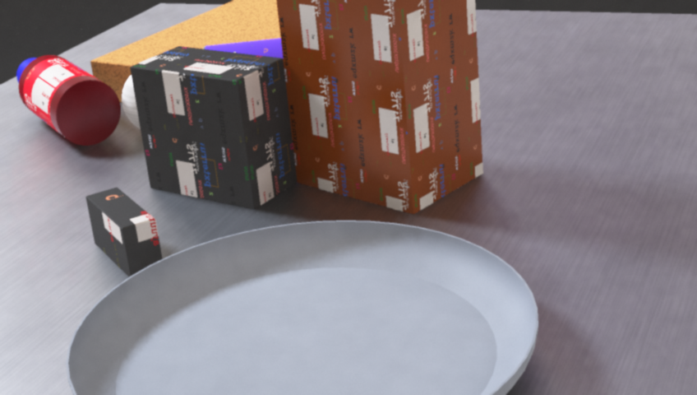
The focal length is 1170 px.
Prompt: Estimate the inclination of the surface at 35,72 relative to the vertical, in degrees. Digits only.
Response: 54

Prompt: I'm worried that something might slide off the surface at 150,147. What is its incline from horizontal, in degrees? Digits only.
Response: 90

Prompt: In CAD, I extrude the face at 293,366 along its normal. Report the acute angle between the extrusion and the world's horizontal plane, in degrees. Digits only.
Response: 90

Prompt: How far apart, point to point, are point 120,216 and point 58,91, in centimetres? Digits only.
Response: 23.6

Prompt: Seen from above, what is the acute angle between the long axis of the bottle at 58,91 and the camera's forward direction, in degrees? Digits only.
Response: 30

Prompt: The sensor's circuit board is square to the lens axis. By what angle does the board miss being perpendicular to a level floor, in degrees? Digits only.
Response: 24

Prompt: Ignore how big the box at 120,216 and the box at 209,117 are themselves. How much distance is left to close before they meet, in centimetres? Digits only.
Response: 6.4

